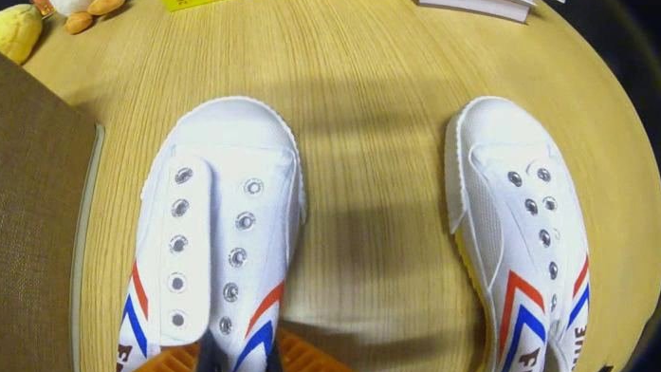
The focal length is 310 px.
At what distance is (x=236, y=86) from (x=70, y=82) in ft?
0.688

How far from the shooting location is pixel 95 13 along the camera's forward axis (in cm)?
25.6

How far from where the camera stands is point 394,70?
22.4 centimetres

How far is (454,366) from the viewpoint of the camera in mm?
137

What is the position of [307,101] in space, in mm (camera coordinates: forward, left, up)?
(211, 13, 68)

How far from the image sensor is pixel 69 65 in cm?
24.6

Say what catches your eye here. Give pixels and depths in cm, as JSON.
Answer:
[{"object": "desk", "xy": [375, 138], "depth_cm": 19.8}, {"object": "yellow plush", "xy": [9, 31], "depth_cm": 20.0}]

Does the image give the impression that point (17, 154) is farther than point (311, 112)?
No

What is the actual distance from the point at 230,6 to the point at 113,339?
0.361 meters

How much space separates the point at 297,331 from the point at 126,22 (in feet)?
1.353

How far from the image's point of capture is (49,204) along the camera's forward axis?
5.24 inches

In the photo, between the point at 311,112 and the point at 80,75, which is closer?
the point at 311,112

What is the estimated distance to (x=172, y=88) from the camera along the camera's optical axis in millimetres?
220

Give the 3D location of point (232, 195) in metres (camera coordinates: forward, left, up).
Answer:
(0.126, 0.041, -0.005)

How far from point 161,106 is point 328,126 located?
13.3 cm

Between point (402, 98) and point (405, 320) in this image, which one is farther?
point (402, 98)

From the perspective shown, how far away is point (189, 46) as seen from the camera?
0.243 m

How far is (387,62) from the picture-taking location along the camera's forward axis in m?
0.228
